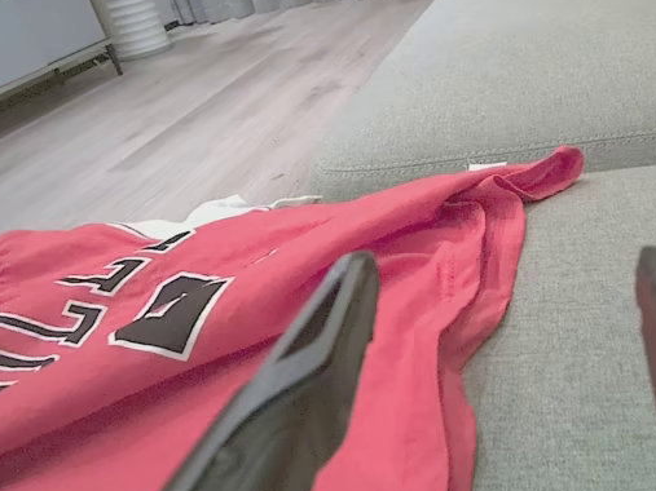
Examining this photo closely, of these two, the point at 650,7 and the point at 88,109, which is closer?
the point at 650,7

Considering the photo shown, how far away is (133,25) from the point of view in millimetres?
3252

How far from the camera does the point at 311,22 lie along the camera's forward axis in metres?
3.157

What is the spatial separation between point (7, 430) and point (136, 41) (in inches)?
129.76

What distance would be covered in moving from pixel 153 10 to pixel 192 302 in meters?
3.313

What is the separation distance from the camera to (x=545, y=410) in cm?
21.6

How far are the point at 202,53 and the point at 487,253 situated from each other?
3003 millimetres

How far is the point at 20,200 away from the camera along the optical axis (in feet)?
6.236

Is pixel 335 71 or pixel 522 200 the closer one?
pixel 522 200

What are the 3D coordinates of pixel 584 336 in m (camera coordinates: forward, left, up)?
(0.241, -0.100, -0.037)

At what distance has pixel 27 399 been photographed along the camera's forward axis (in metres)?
0.273

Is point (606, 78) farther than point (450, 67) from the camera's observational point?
No

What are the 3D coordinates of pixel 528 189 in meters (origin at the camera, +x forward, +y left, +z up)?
(0.365, -0.117, 0.033)

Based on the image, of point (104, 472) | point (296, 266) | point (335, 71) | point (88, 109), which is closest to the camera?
point (104, 472)

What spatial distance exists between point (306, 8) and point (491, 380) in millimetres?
3657

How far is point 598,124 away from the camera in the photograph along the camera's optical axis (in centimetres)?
51.4

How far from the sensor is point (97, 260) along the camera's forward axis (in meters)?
0.441

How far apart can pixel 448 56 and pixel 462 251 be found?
48.7 cm

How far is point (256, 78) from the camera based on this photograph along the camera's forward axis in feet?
8.028

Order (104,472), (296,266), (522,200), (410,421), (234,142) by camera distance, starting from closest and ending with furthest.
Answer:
(410,421), (104,472), (296,266), (522,200), (234,142)

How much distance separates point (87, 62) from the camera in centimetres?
334.4

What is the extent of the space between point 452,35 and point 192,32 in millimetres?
3197

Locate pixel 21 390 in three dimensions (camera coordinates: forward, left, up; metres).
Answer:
(0.278, 0.112, -0.055)
